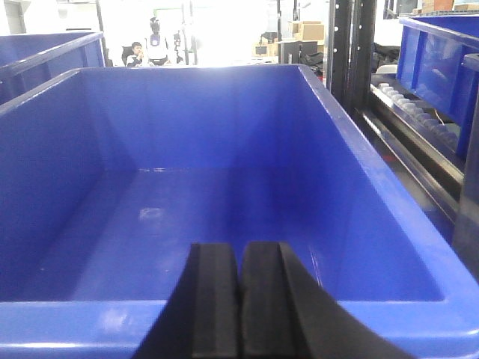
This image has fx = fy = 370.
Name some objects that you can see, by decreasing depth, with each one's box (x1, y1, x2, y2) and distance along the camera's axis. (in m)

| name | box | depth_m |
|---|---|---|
| blue plastic bin | [397, 15, 479, 158] | 0.806 |
| blue plastic bin | [0, 31, 105, 104] | 0.641 |
| blue plastic bin | [0, 65, 479, 359] | 0.592 |

